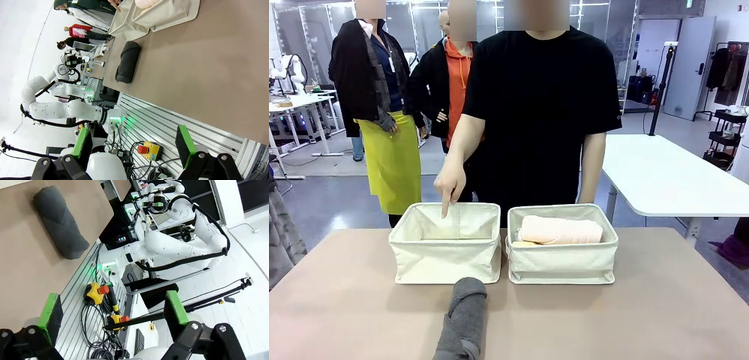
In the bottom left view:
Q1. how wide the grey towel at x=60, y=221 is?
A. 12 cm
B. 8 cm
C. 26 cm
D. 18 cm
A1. B

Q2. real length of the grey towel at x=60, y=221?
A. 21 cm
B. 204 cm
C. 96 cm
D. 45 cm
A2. A

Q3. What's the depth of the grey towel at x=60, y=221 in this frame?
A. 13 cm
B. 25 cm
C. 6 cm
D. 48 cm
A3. D

